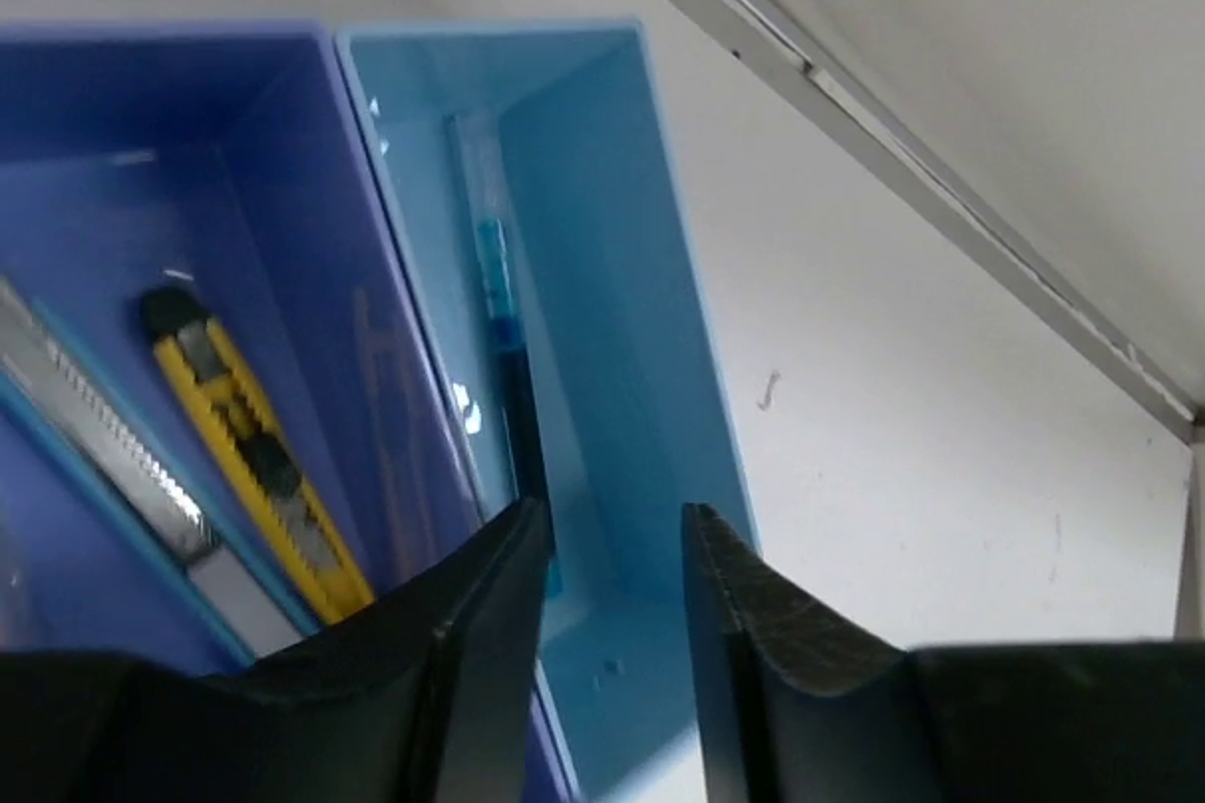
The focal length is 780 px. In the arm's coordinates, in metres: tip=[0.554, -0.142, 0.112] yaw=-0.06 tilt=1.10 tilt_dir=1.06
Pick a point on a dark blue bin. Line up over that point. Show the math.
Dark blue bin: pixel (279, 161)
Spot straight below the gripper: (417, 501)
Gap right in the image ~ -0.047 m
Gap up in the image ~ 0.072 m
Image right, in the arm's axes = (cos(yaw), sin(yaw)) = (cos(-0.06), sin(-0.06)) = (0.998, -0.060)
Image up, in the arm's axes = (-sin(yaw), cos(yaw)) = (0.060, 0.998)
Move = gap right * image right + gap up * image up = -0.047 * (0.998, -0.060) + 0.072 * (0.060, 0.998) = (-0.043, 0.075) m
Target = tip + move = (0.554, -0.142) + (-0.043, 0.075) = (0.511, -0.067) m
Length of the move = sqrt((-0.043)**2 + 0.075**2) = 0.086 m
Lined up to begin with (within 0.02 m)? 0.086 >= 0.02, so no
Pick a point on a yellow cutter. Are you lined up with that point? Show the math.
Yellow cutter: pixel (249, 452)
Spot straight below the gripper: (417, 501)
Gap right in the image ~ -0.045 m
Gap up in the image ~ 0.013 m
Image right, in the arm's axes = (cos(yaw), sin(yaw)) = (cos(-0.06), sin(-0.06)) = (0.998, -0.060)
Image up, in the arm's axes = (-sin(yaw), cos(yaw)) = (0.060, 0.998)
Move = gap right * image right + gap up * image up = -0.045 * (0.998, -0.060) + 0.013 * (0.060, 0.998) = (-0.044, 0.016) m
Target = tip + move = (0.554, -0.142) + (-0.044, 0.016) = (0.510, -0.126) m
Length of the move = sqrt((-0.044)**2 + 0.016**2) = 0.047 m
Lined up (within 0.02 m)? 0.047 >= 0.02, so no
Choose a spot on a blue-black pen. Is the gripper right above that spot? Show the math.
Blue-black pen: pixel (508, 352)
Spot straight below the gripper: (417, 501)
Gap right in the image ~ 0.026 m
Gap up in the image ~ 0.044 m
Image right, in the arm's axes = (cos(yaw), sin(yaw)) = (cos(-0.06), sin(-0.06)) = (0.998, -0.060)
Image up, in the arm's axes = (-sin(yaw), cos(yaw)) = (0.060, 0.998)
Move = gap right * image right + gap up * image up = 0.026 * (0.998, -0.060) + 0.044 * (0.060, 0.998) = (0.029, 0.042) m
Target = tip + move = (0.554, -0.142) + (0.029, 0.042) = (0.583, -0.100) m
Length of the move = sqrt(0.029**2 + 0.042**2) = 0.051 m
Lined up (within 0.02 m)? 0.051 >= 0.02, so no
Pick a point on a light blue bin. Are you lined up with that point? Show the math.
Light blue bin: pixel (687, 362)
Spot straight below the gripper: (417, 501)
Gap right in the image ~ 0.043 m
Gap up in the image ~ 0.036 m
Image right, in the arm's axes = (cos(yaw), sin(yaw)) = (cos(-0.06), sin(-0.06)) = (0.998, -0.060)
Image up, in the arm's axes = (-sin(yaw), cos(yaw)) = (0.060, 0.998)
Move = gap right * image right + gap up * image up = 0.043 * (0.998, -0.060) + 0.036 * (0.060, 0.998) = (0.045, 0.033) m
Target = tip + move = (0.554, -0.142) + (0.045, 0.033) = (0.599, -0.109) m
Length of the move = sqrt(0.045**2 + 0.033**2) = 0.056 m
Lined up (within 0.02 m)? 0.056 >= 0.02, so no
